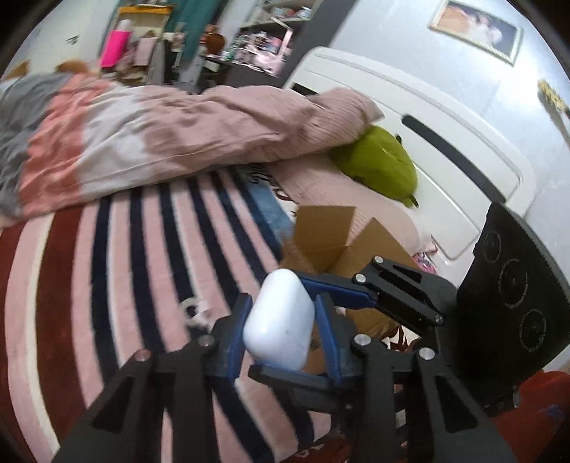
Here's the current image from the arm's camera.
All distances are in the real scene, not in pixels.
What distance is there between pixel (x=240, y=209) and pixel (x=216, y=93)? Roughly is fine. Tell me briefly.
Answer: Straight line: 14 inches.
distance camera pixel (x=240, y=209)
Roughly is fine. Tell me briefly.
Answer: Close to 19 inches.
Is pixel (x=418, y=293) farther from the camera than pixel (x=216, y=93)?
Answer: nope
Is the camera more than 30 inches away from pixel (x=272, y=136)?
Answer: nope
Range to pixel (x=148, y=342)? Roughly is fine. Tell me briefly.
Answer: 8 inches.
